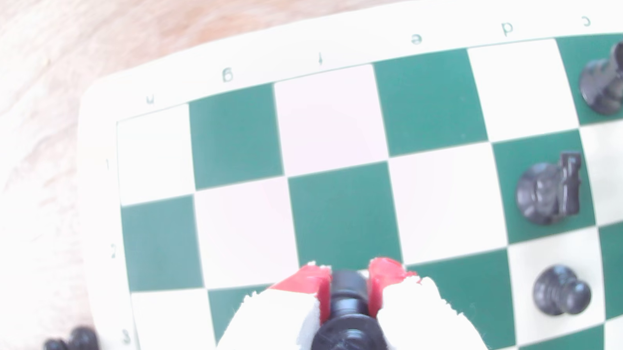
Depth check: which is nearer the camera, the surface at [107, 311] or the surface at [607, 64]?
Answer: the surface at [607, 64]
Along the viewing direction, how far away is the surface at [222, 294]? (in millimeters)
Answer: 177 mm
From this vantage point, how far off is the surface at [384, 199]? (in millimeters)
Answer: 169 mm
Give an estimate of the distance between the surface at [222, 294] and the surface at [107, 311]. (in millimeters)
Answer: 59 mm
Please report the distance between the lens and the surface at [121, 181]. (in millimeters)
Answer: 194 mm
Find the difference in distance from the camera, the surface at [79, 92] versus the surface at [349, 130]. (in millimeters)
Answer: 33 mm
